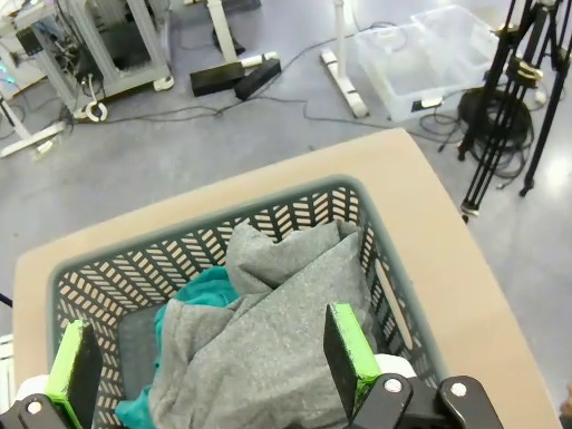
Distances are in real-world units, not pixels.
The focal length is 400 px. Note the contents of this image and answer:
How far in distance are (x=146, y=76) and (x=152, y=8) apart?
1.340ft

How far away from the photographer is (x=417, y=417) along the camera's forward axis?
0.278 ft

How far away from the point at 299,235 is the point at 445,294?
0.645 feet

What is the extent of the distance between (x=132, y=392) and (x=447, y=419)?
369mm

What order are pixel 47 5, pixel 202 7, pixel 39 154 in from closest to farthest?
pixel 47 5, pixel 39 154, pixel 202 7

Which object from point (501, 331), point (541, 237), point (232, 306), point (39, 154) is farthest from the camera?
point (39, 154)

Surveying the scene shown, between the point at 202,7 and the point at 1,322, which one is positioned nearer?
the point at 1,322

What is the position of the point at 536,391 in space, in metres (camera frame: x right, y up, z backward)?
(0.262, -0.184, -0.334)

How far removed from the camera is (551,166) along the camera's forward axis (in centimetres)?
124.0

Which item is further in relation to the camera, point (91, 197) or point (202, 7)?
point (202, 7)

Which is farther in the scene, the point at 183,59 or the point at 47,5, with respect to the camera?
the point at 183,59

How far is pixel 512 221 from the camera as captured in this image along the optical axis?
3.820 ft

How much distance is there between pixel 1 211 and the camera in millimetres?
1613

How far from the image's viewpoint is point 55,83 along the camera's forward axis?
1.64 m

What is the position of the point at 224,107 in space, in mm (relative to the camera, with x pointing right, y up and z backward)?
(-261, 455, -1662)

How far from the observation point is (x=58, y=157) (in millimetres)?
1714

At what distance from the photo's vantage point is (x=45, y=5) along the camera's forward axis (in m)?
1.31

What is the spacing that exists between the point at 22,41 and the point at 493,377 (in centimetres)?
198.3

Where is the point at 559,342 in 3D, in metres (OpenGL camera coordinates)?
(0.796, -0.372, -0.942)

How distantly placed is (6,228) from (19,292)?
144.4 centimetres

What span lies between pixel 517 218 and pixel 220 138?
3.728ft

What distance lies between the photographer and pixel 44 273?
46.1cm

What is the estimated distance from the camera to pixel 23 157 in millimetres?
1782
